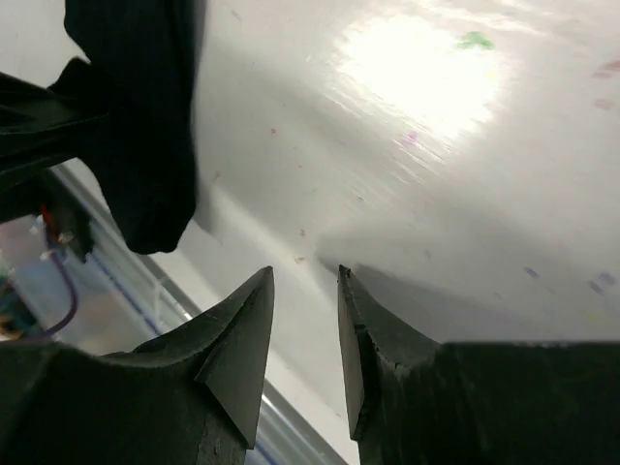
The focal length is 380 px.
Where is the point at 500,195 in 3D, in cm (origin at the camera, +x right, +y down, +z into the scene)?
(4.9, -1.0, 10.3)

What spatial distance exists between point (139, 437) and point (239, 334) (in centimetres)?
4.4

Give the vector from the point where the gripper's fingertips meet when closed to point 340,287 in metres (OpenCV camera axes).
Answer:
(0.014, 0.002, -0.008)

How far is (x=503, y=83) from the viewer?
0.301 feet

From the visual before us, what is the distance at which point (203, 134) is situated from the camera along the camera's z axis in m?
0.178

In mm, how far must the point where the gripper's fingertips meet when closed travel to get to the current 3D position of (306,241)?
18

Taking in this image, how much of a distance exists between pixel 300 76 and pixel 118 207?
0.121 meters

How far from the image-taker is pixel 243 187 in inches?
6.86

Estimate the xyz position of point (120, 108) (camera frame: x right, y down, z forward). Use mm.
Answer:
(-101, -63, 194)

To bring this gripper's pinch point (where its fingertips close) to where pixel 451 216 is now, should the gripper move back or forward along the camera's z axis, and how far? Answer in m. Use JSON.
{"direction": "back", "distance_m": 0.035}

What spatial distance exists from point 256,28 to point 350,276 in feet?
0.307

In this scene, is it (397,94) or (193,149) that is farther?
(193,149)

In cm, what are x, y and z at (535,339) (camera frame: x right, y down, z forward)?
(6.5, 3.2, 11.2)

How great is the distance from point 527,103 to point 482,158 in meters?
0.017

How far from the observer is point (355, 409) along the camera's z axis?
9.2 centimetres

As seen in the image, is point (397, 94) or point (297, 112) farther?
point (297, 112)

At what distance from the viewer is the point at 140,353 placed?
0.233ft

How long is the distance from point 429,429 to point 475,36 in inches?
3.51

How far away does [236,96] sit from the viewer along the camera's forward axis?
0.153 m

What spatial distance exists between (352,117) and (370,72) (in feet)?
0.051

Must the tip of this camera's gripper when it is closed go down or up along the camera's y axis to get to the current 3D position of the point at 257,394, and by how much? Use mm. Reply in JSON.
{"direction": "down", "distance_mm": 34}

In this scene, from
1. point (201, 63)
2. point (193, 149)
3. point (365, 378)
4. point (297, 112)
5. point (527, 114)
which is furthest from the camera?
point (193, 149)

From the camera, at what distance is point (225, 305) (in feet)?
0.345

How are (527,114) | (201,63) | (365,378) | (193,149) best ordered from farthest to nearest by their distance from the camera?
1. (193,149)
2. (201,63)
3. (527,114)
4. (365,378)

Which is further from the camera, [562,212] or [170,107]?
[170,107]

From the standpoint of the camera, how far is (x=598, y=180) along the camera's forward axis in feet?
0.286

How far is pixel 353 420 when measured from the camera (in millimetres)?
99
